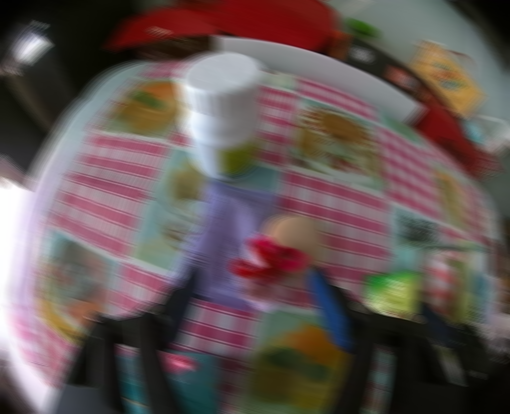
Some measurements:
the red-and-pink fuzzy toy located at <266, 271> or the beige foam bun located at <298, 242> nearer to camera Should be the red-and-pink fuzzy toy.
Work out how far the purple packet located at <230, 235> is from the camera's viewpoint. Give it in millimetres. The depth is 148 mm.
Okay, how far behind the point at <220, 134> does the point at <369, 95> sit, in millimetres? My estimate is 145 mm.
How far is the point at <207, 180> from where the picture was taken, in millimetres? Estimated at 177 mm.
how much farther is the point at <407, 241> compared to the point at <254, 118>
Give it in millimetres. By about 60 mm.
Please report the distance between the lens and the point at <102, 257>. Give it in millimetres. I'd estimate 142 mm.
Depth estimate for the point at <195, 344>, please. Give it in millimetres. That's 132 mm.
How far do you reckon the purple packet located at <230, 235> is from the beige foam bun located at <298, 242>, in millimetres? Just about 53 mm.
